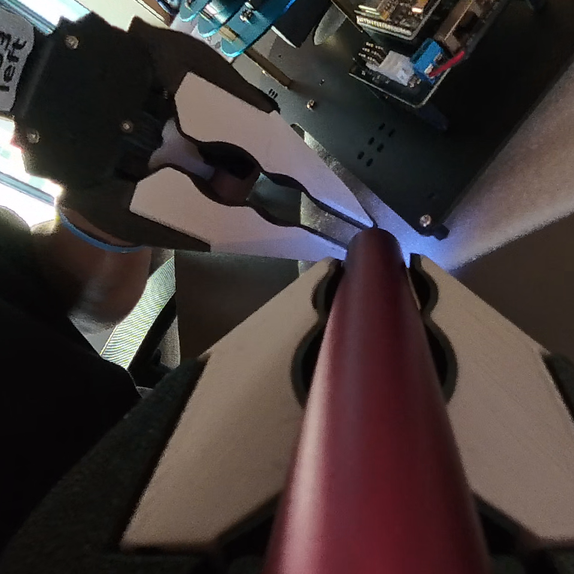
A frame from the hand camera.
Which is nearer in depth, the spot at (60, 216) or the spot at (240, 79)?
the spot at (240, 79)
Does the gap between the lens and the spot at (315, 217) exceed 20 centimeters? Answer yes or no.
yes
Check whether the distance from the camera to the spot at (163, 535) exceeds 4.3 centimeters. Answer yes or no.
yes
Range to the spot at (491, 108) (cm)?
~17.0 centimeters
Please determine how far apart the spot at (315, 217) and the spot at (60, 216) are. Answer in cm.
~20.5 centimeters
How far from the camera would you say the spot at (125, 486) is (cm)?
~7.4 centimeters
